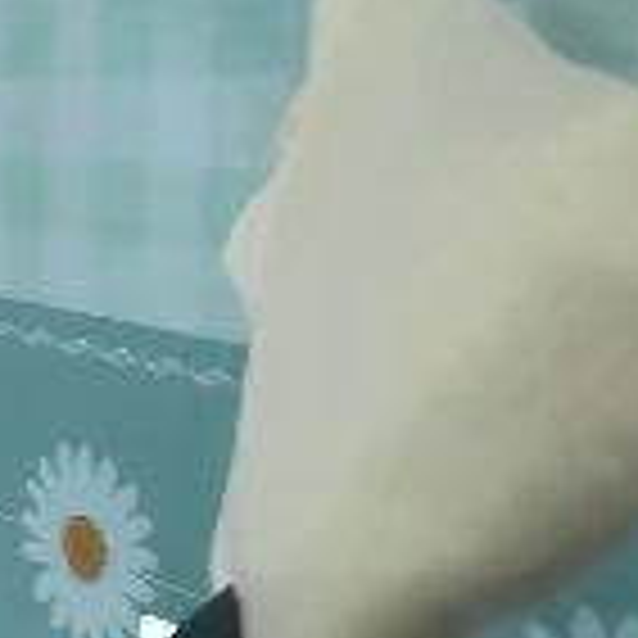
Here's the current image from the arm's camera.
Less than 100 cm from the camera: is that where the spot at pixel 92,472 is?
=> yes
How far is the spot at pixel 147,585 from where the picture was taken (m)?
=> 0.538 m or so.
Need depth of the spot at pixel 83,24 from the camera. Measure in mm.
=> The depth is 517 mm.
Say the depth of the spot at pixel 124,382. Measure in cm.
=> Approximately 53.3 cm.
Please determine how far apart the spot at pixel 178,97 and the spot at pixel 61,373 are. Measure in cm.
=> 17.4 cm
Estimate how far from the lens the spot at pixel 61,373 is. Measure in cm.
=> Estimated at 56.6 cm.
